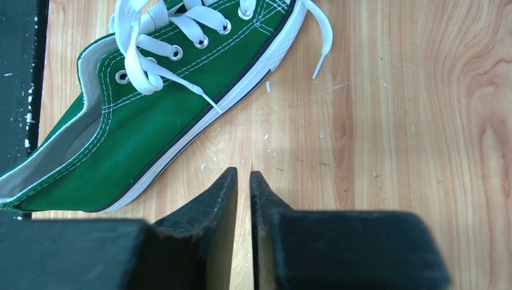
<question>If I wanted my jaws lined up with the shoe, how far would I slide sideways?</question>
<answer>3.9 cm to the left</answer>
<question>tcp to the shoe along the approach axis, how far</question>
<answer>~6.6 cm</answer>
